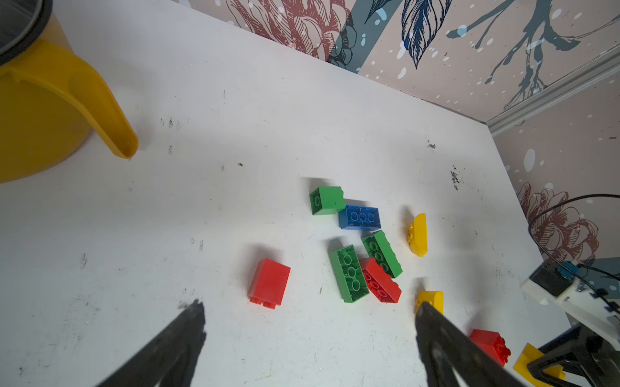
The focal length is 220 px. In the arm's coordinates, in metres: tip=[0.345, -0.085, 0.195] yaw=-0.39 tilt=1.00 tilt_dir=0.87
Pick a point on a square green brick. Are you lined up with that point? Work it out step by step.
Square green brick: pixel (328, 196)
Spot straight below the gripper: (238, 306)
Gap right in the image ≈ 0.099 m
Gap up in the image ≈ 0.129 m
Image right, in the arm's axes = (cos(yaw), sin(yaw)) = (cos(-0.39), sin(-0.39)) = (0.925, -0.380)
Image up, in the arm's axes = (-sin(yaw), cos(yaw)) = (0.380, 0.925)
Move = gap right × image right + gap up × image up = 0.099 × (0.925, -0.380) + 0.129 × (0.380, 0.925) = (0.141, 0.082) m
Goal = tip + move = (0.345, -0.085) + (0.141, 0.082) = (0.486, -0.003) m
Distance to move = √(0.141² + 0.082²) = 0.163 m
Lined up (within 0.02 m)? 0.163 ≥ 0.02, so no
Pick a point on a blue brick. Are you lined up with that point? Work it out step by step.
Blue brick: pixel (358, 218)
Spot straight below the gripper: (238, 306)
Gap right in the image ≈ 0.159 m
Gap up in the image ≈ 0.112 m
Image right, in the arm's axes = (cos(yaw), sin(yaw)) = (cos(-0.39), sin(-0.39)) = (0.925, -0.380)
Image up, in the arm's axes = (-sin(yaw), cos(yaw)) = (0.380, 0.925)
Move = gap right × image right + gap up × image up = 0.159 × (0.925, -0.380) + 0.112 × (0.380, 0.925) = (0.190, 0.043) m
Goal = tip + move = (0.345, -0.085) + (0.190, 0.043) = (0.535, -0.042) m
Distance to move = √(0.190² + 0.043²) = 0.195 m
Lined up (within 0.02 m)? 0.195 ≥ 0.02, so no
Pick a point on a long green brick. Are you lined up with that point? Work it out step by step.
Long green brick: pixel (345, 262)
Spot straight below the gripper: (238, 306)
Gap right in the image ≈ 0.137 m
Gap up in the image ≈ 0.051 m
Image right, in the arm's axes = (cos(yaw), sin(yaw)) = (cos(-0.39), sin(-0.39)) = (0.925, -0.380)
Image up, in the arm's axes = (-sin(yaw), cos(yaw)) = (0.380, 0.925)
Move = gap right × image right + gap up × image up = 0.137 × (0.925, -0.380) + 0.051 × (0.380, 0.925) = (0.146, -0.005) m
Goal = tip + move = (0.345, -0.085) + (0.146, -0.005) = (0.491, -0.090) m
Distance to move = √(0.146² + (-0.005)²) = 0.146 m
Lined up (within 0.02 m)? 0.146 ≥ 0.02, so no
